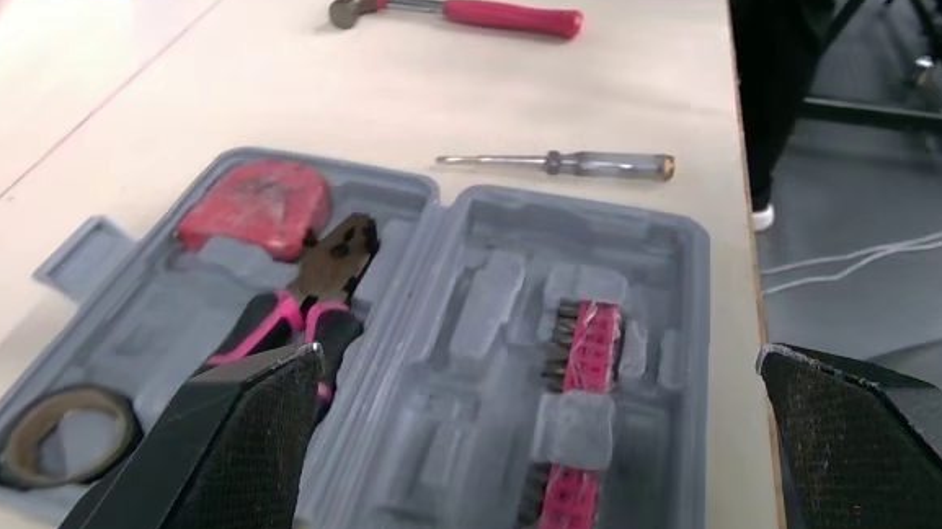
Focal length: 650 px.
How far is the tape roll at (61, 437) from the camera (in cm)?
22.1
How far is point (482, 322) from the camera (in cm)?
26.7
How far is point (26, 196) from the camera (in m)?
0.339
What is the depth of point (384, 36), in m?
0.456
